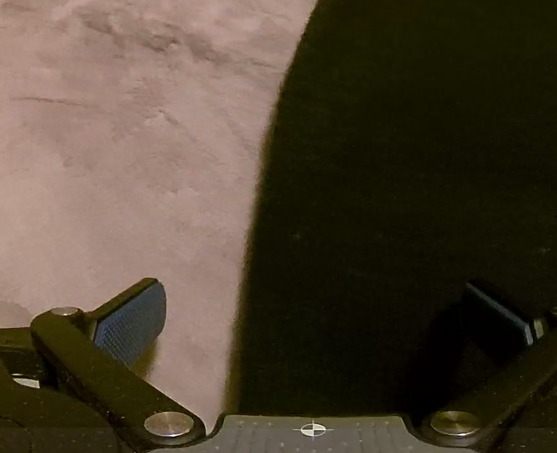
Would you say point <369, 185> sits under 9.5 cm away from the camera? (yes/no)
No.
So how far away from us is point <144, 265> in this picture? Roughly is fine. Use a full sentence.
The z-distance from the camera to point <144, 265> is 18 cm.
What is the depth value of point <552, 111>? Roughly is fine. Use a full sentence.
The depth of point <552, 111> is 19 cm.
Which is farther away in this picture, point <277, 283> or point <277, 6>? Use a full sentence.
Of the two, point <277, 283> and point <277, 6>, the farther is point <277, 6>.
What's the camera depth reading for point <144, 423>? Roughly is fine. Use a full sentence.
From the viewpoint of this photo, point <144, 423> is 7 cm away.
